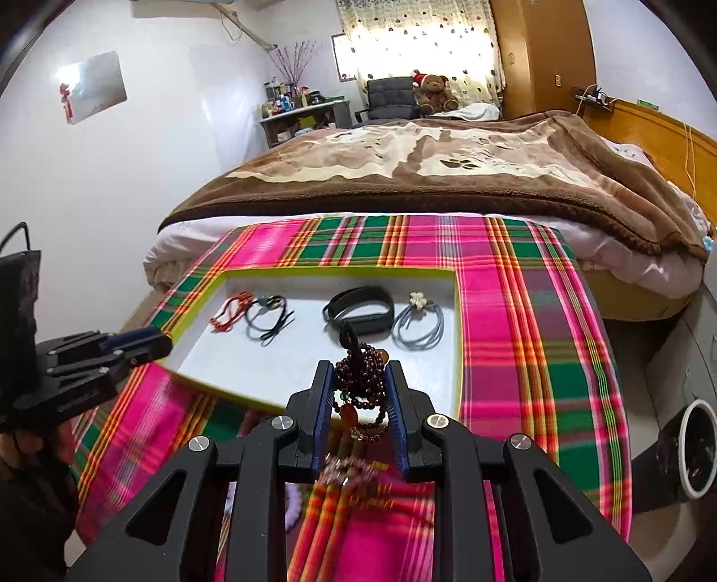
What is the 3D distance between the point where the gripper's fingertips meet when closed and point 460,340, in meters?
0.098

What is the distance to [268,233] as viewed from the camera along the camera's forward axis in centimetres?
44.1

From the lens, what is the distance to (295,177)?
2.624 ft

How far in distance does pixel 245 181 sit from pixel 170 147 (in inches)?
42.64

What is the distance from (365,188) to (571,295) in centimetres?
44.1

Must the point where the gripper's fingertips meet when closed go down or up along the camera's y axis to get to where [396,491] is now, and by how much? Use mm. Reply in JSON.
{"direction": "down", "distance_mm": 87}

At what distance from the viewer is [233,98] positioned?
5.343 feet

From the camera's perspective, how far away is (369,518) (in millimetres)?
135

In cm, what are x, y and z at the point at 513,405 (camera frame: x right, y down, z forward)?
(11.8, 7.9, 17.2)

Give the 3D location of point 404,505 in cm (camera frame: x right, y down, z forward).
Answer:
(3.0, 13.0, 13.8)

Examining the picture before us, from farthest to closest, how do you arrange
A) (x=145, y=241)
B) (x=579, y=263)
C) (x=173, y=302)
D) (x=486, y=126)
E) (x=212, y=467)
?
1. (x=486, y=126)
2. (x=145, y=241)
3. (x=579, y=263)
4. (x=173, y=302)
5. (x=212, y=467)

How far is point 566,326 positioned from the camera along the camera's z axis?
207mm

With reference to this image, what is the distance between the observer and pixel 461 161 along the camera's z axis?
80.0 cm

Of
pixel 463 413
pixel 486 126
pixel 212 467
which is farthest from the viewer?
pixel 486 126

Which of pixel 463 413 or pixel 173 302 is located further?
pixel 173 302

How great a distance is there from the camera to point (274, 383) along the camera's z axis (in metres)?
0.224

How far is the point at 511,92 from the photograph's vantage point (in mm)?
1460

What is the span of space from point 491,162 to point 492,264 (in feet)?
2.387

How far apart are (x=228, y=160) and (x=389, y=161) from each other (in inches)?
61.74

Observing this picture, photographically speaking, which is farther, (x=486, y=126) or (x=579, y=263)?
(x=486, y=126)

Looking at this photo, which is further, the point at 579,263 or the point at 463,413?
the point at 579,263

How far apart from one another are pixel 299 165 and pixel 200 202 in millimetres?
378

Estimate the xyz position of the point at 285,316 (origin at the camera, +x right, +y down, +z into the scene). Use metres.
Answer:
(-0.073, 0.017, 0.278)

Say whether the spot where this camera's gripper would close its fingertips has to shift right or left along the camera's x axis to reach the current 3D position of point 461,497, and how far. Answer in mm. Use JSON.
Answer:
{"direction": "right", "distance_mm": 21}

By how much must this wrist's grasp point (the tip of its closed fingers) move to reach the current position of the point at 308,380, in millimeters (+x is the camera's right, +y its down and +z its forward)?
(-42, 31, 93)

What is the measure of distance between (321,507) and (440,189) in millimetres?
532

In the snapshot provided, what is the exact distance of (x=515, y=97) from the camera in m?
1.432
